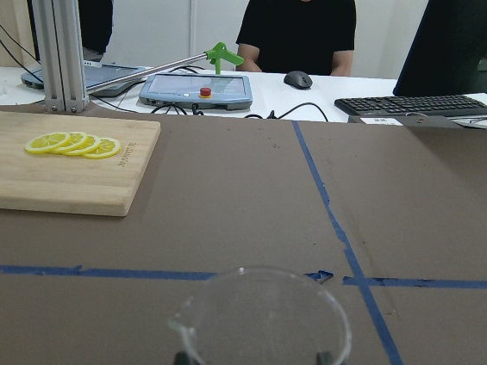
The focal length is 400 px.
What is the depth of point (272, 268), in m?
0.383
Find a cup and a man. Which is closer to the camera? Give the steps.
Cup: at (259, 315), depth ≈ 32.9 cm
Man: at (300, 20), depth ≈ 161.2 cm
Compare the depths: 32.9 < 161.2
Answer: cup
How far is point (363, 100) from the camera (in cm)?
111.6
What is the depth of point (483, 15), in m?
0.726
